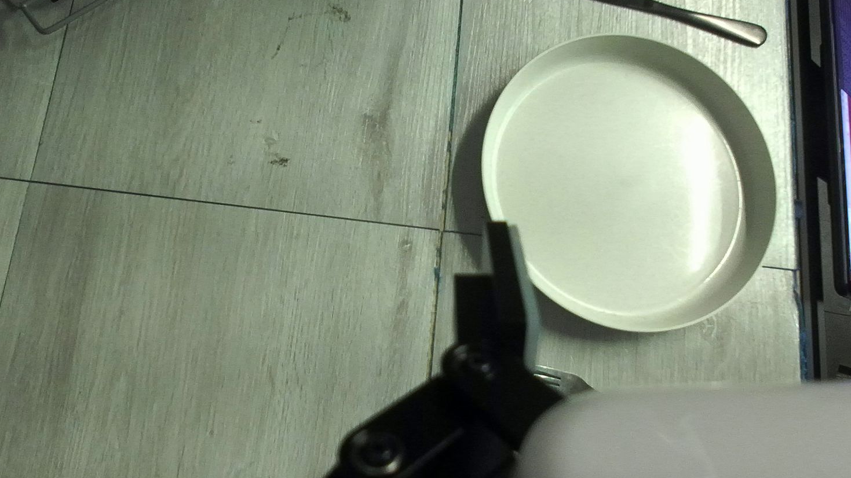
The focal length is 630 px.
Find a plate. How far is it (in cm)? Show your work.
Location: (628, 166)
Opposite edges: (548, 50), (714, 312)
Apparent size = sqrt((714 - 548)^2 + (312 - 50)^2) = 310 px
True size ≈ 25.2 cm
Depth = focal length * true size / apparent size = 630 * 25.2 / 310 = 51.2 cm
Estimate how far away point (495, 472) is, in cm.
11.2
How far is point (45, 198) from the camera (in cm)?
46.2
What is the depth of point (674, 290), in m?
0.509
